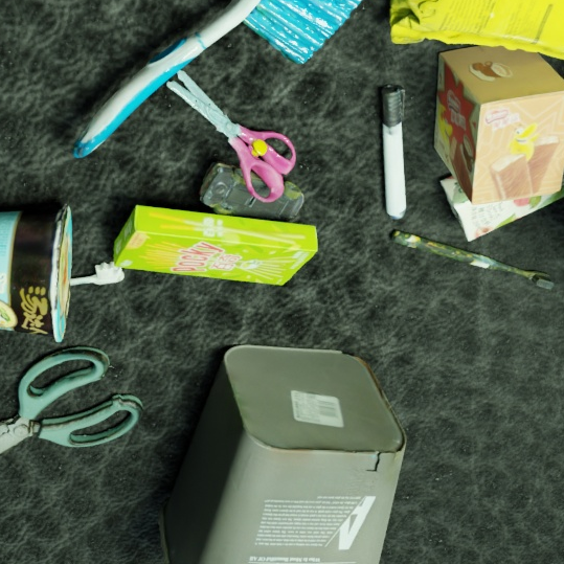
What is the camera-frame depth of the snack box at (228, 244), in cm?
81.1
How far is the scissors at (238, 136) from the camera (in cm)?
76.1
